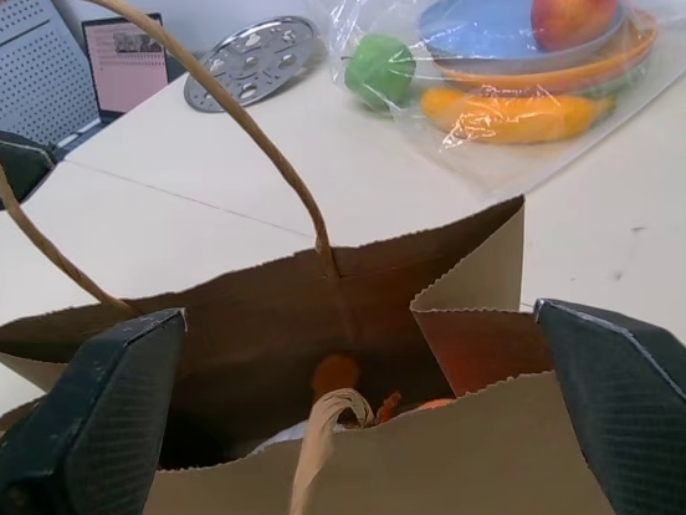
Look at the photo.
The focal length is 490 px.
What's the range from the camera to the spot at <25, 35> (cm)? 99.9 cm.
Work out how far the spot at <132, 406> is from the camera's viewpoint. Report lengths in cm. 7.2 cm.
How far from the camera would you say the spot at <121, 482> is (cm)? 6.6 cm.
